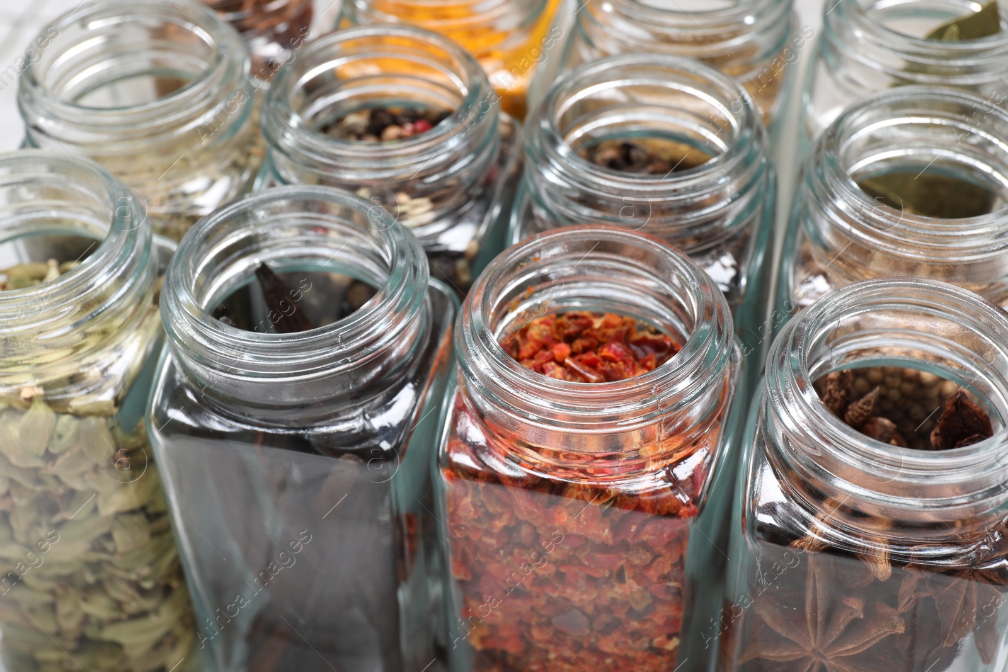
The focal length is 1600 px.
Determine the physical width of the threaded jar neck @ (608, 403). 4.3 cm
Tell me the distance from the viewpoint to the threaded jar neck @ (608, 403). 23.4 cm
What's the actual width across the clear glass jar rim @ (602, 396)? 4.1 cm
